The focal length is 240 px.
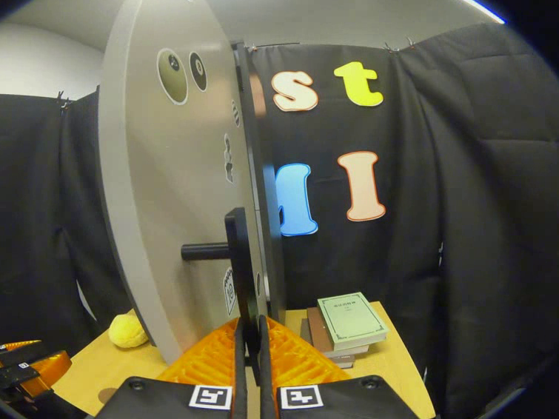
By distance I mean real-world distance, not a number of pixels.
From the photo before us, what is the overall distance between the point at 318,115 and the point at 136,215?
949 millimetres

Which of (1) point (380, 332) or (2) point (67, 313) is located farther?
(2) point (67, 313)

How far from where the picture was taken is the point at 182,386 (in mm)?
53

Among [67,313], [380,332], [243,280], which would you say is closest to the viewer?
[243,280]

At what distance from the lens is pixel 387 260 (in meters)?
0.925

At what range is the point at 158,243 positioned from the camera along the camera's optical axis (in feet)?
0.312

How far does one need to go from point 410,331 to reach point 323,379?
3.682 ft

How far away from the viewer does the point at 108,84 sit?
6.9 centimetres

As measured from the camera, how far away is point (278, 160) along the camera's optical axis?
2.891 ft

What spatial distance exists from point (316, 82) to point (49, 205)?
1264mm

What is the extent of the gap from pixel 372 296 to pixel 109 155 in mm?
1105

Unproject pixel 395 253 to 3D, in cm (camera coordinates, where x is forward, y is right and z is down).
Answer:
(90.9, 49.9, 20.3)

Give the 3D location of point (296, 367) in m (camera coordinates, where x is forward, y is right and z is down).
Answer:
(0.077, 0.010, 0.073)

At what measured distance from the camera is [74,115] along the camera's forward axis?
62.9 centimetres

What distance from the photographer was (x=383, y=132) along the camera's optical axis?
888mm

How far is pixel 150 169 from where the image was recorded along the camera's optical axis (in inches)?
3.70

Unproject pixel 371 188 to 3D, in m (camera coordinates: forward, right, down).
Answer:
(0.906, 0.374, -0.100)

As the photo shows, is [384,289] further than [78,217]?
Yes

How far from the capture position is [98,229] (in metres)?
0.683

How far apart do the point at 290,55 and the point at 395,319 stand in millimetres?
1456

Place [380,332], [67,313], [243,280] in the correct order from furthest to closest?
[67,313] > [380,332] > [243,280]

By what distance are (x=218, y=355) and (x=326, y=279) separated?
3.016ft

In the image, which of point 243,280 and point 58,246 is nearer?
point 243,280
